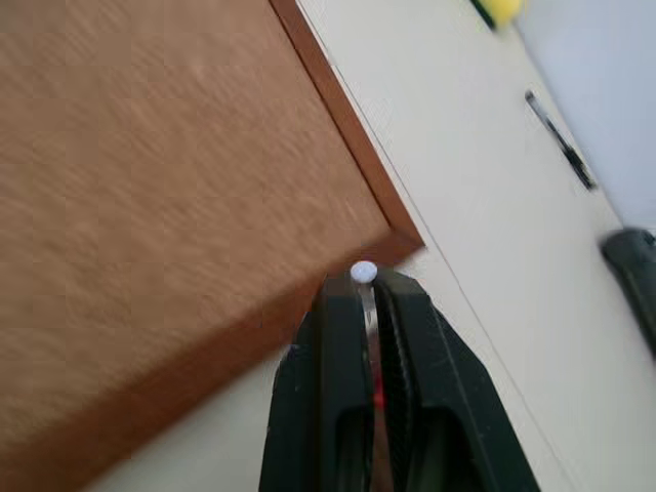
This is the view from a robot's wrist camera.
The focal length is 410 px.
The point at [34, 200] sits 0.11 m from the camera.
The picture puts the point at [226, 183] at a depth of 0.15 m.
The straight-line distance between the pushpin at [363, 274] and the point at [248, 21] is 0.15 m.
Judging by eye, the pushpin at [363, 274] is 0.10 m from the camera.
